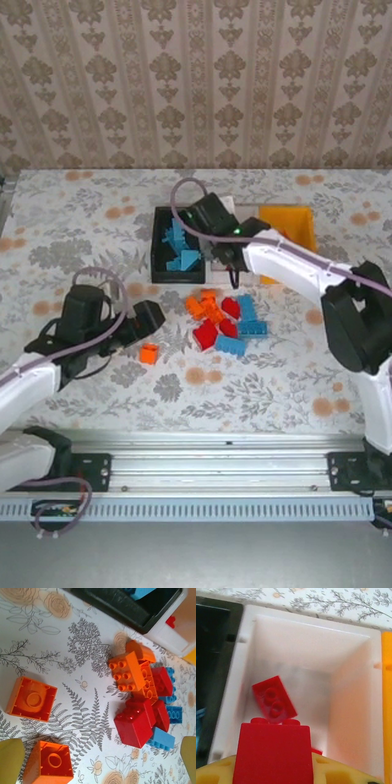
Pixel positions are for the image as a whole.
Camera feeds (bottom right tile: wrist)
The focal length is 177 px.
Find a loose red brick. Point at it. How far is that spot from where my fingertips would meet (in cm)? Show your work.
Where the fingertips would meet: at (271, 763), depth ≈ 9.3 cm
Loose red brick: at (273, 698), depth ≈ 18.5 cm
Forward = object depth − fingertip depth = 18.5 − 9.3 = 9.2 cm
Right of the fingertips ≈ 0.3 cm
Down from the fingertips ≈ -3.3 cm
Distance = √(forward² + right² + down²) = √(9.2² + 0.3² + (-3.3)²) = 9.8 cm
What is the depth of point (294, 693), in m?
0.21
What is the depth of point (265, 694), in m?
0.19
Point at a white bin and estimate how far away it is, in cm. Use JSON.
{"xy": [304, 624], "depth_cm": 15.0}
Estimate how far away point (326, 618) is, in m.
0.25
